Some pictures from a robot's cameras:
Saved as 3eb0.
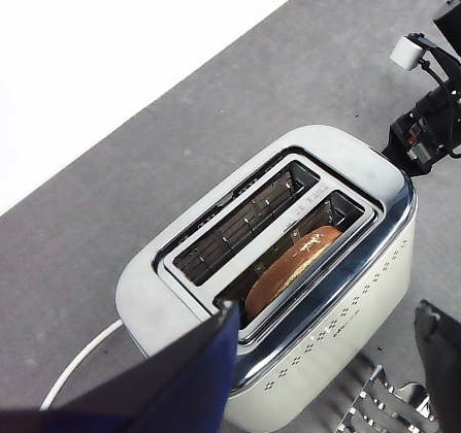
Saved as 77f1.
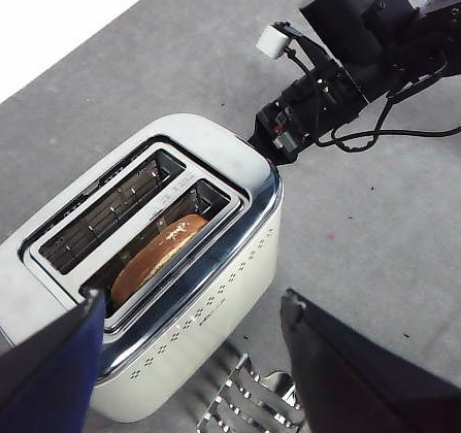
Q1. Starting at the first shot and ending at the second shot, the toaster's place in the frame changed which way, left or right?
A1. left

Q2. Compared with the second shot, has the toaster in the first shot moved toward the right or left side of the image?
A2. right

